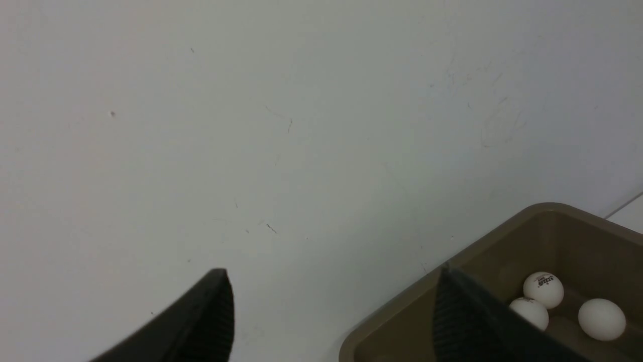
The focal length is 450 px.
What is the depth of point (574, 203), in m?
0.564
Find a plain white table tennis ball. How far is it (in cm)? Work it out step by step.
Pixel: (601, 317)
Edge pixels: (593, 337), (610, 301)
Size in the image = sqrt((610 - 593)**2 + (337 - 301)**2) = 40 px
True size ~ 3.9 cm
Distance from the camera = focal length * true size / size in the image = 450 * 3.9 / 40 = 43.9 cm
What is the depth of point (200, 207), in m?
0.316
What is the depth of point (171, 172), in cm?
29.7
